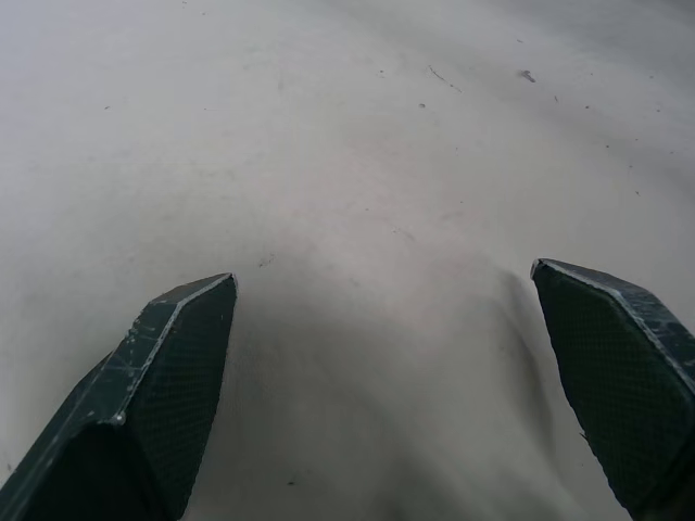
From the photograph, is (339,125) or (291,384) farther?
(339,125)

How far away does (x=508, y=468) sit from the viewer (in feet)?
0.289

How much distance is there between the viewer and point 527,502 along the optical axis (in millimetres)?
85

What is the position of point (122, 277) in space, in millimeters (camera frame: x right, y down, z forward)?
(-57, 4, 107)

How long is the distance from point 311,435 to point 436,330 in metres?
0.038

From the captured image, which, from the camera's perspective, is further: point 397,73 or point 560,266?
point 397,73

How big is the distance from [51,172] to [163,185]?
32 millimetres

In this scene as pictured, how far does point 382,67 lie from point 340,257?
0.089 metres

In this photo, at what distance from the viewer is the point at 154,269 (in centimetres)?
10.9

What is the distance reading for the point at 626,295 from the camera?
0.072 metres

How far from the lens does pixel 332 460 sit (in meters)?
0.088

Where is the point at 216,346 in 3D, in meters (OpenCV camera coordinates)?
(-0.026, 0.017, 0.084)

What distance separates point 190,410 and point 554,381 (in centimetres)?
7.9

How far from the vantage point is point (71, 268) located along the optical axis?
10.6cm

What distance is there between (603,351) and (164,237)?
0.105 m

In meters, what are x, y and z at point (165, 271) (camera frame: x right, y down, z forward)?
(-0.047, 0.003, 0.109)

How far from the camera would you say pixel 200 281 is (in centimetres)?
8.8

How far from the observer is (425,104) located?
0.153 m

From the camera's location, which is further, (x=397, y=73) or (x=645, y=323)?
(x=397, y=73)

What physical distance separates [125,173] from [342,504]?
0.106m

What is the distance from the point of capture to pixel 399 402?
0.309 ft

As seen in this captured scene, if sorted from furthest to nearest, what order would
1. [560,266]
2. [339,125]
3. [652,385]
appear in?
[339,125], [560,266], [652,385]

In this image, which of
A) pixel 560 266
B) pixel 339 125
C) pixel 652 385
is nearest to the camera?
pixel 652 385
